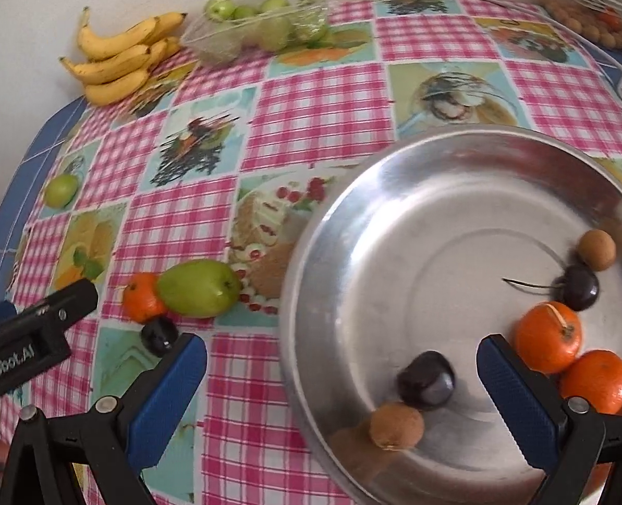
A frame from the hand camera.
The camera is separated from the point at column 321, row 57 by 285 mm.
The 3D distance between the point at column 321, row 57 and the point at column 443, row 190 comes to 203 mm.
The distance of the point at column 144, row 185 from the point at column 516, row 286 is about 316 mm.
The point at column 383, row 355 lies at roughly 160 mm from the camera.
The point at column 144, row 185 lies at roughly 276 mm from the camera.
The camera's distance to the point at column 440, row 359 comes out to 134 mm.
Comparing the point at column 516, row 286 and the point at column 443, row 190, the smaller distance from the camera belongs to the point at column 516, row 286.
